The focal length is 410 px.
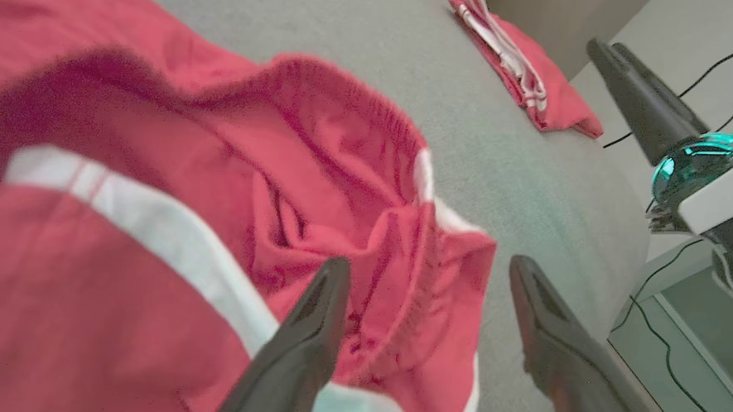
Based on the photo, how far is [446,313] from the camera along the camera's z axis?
0.15 meters

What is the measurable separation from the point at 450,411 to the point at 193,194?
0.364 feet

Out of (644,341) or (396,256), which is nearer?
(396,256)

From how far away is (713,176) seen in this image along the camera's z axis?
179mm

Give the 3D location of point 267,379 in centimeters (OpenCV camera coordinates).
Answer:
(-1.7, 3.0, 7.1)

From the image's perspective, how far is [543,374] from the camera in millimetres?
77

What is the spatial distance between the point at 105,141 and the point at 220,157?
3.0 centimetres

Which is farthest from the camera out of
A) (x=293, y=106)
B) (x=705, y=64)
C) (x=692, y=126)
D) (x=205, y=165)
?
(x=705, y=64)

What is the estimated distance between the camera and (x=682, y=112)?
19.4 centimetres

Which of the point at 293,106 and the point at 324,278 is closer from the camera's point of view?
the point at 324,278

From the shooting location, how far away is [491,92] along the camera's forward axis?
1.253ft

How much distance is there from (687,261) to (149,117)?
980 mm

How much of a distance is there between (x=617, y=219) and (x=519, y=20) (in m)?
0.60

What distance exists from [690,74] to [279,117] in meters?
1.06

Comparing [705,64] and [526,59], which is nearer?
[526,59]

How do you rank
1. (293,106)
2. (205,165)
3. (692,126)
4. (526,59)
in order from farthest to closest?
(526,59) → (692,126) → (293,106) → (205,165)

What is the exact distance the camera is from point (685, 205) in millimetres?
184

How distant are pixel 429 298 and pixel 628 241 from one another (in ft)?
1.14

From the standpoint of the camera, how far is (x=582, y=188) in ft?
1.26

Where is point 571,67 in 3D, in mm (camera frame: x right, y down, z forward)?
(495, -339, 943)

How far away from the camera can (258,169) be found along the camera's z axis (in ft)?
0.47

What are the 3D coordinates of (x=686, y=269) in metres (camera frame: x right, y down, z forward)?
(0.675, 0.131, 0.759)

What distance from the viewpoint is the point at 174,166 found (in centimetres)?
13.2
